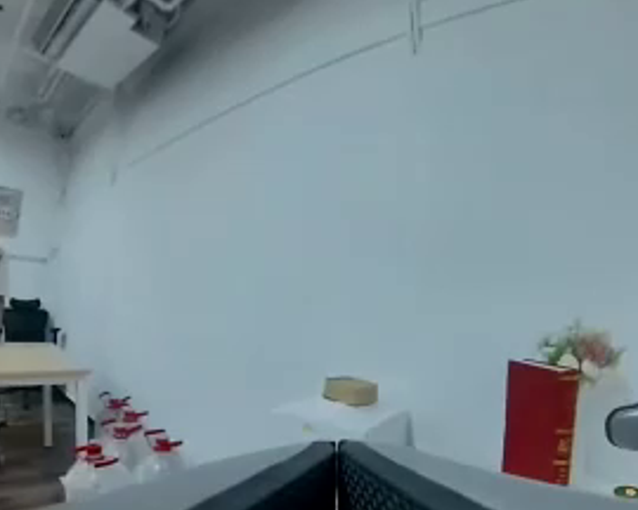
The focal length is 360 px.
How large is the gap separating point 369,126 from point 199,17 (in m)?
2.027

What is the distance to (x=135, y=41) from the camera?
7.175ft

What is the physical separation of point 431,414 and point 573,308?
51.0 cm

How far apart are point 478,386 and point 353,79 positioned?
1213 mm

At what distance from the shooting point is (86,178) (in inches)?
130.54

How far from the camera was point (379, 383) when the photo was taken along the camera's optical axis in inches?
43.78

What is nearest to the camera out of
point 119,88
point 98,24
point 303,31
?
point 303,31

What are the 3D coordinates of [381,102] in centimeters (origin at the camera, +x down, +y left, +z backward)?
(-56.7, -22.7, -125.8)

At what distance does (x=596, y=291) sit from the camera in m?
0.768

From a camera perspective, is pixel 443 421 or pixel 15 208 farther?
pixel 15 208

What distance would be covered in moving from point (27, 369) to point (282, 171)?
1.536 m

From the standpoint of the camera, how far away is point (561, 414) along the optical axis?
533mm

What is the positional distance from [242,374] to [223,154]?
1.107 m

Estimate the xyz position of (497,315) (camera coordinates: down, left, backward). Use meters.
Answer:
(0.168, -0.494, -0.920)

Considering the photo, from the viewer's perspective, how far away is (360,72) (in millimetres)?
1345

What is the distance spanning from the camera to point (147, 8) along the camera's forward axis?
2106 mm

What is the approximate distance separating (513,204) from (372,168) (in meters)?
0.508

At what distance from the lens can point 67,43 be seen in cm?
219.6

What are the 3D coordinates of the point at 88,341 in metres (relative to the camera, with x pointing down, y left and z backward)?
(0.719, 1.948, -2.722)

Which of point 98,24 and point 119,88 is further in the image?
point 119,88

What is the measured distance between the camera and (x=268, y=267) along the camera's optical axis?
1.497 metres

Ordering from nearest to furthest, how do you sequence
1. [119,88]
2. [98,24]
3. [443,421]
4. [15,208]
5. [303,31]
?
[443,421], [303,31], [98,24], [119,88], [15,208]

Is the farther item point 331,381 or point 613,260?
point 331,381
